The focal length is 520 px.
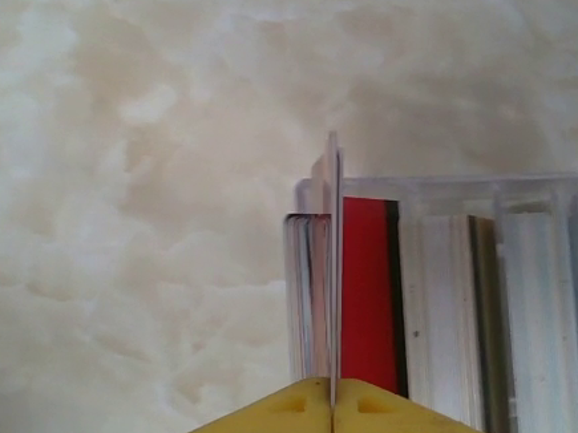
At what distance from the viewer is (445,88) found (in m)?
0.225

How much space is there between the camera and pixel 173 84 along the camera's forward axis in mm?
232

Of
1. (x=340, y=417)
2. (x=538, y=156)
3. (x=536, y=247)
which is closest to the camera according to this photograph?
(x=340, y=417)

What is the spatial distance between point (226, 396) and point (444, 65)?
0.171m

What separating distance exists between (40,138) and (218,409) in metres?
0.139

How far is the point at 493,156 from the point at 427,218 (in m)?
0.085

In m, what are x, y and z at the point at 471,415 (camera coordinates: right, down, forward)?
(0.055, 0.060, 0.154)

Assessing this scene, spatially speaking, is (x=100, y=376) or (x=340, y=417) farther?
(x=100, y=376)

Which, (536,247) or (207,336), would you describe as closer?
(536,247)

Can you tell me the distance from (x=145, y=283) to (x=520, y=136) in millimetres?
174

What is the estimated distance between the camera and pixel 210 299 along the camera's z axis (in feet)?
0.735

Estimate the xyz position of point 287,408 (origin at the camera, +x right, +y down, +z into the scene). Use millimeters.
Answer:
(0, 29, 80)

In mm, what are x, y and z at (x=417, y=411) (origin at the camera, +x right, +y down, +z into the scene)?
(19, 29, 76)

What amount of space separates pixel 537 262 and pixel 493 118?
3.38 inches

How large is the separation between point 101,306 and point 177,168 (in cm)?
6.6

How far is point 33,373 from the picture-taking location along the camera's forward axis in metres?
0.226

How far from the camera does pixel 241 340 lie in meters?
0.222

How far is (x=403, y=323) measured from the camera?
6.11 inches

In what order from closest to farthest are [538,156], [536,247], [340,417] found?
[340,417] → [536,247] → [538,156]

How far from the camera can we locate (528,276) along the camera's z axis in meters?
0.160

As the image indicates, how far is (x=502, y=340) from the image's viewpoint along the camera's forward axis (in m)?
0.157

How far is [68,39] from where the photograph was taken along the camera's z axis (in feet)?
0.776

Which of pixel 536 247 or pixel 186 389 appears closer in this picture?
pixel 536 247
